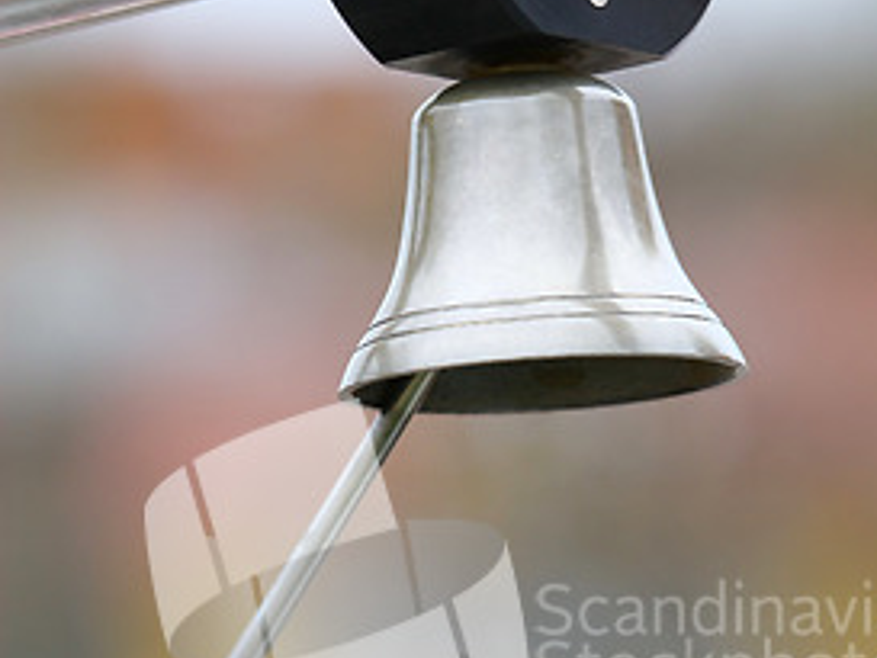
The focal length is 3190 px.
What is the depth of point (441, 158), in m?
1.018
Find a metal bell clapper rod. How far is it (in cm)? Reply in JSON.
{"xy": [281, 605], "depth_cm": 106.6}
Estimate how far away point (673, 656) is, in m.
1.308
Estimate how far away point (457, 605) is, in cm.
110.7
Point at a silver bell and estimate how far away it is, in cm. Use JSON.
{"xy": [534, 261], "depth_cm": 99.8}
